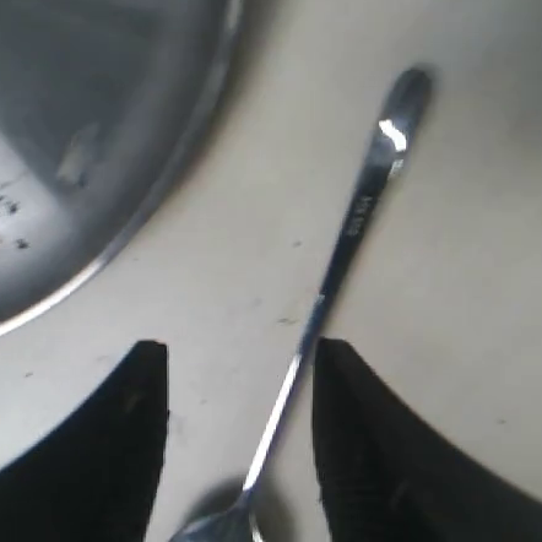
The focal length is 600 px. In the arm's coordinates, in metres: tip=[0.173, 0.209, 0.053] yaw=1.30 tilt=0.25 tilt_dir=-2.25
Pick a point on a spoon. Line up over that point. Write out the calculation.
Spoon: at (234, 524)
Going straight down, the gripper lands at: (289, 275)
Error right in the image ≈ -0.014 m
Error up in the image ≈ -0.088 m
Image right, in the arm's axes = (cos(yaw), sin(yaw)) = (cos(1.30), sin(1.30)) = (0.267, 0.964)
Image up, in the arm's axes = (-sin(yaw), cos(yaw)) = (-0.964, 0.267)
Move = error right × image right + error up × image up = -0.014 × (0.267, 0.964) + (-0.088) × (-0.964, 0.267) = (0.081, -0.037) m
Target = tip + move = (0.173, 0.209) + (0.081, -0.037) = (0.254, 0.172) m
Distance to move = √(0.081² + (-0.037)²) = 0.089 m
Lined up to begin with (within 0.02 m)? 0.089 ≥ 0.02, so no
